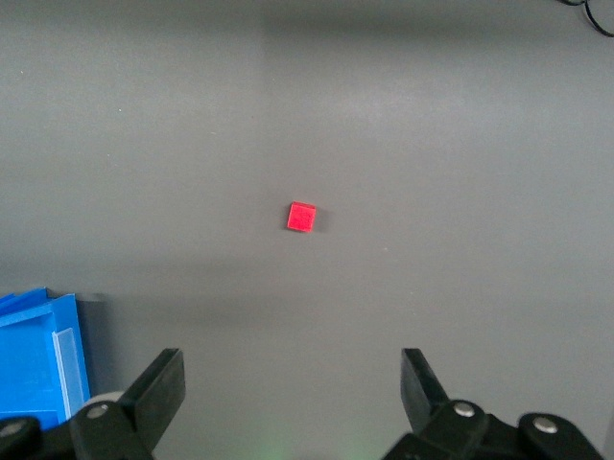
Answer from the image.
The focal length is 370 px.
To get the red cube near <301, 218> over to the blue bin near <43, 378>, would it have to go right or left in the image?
Left

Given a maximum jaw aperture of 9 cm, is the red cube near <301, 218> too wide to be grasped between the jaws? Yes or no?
No

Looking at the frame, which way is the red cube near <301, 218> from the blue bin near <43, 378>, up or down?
Up

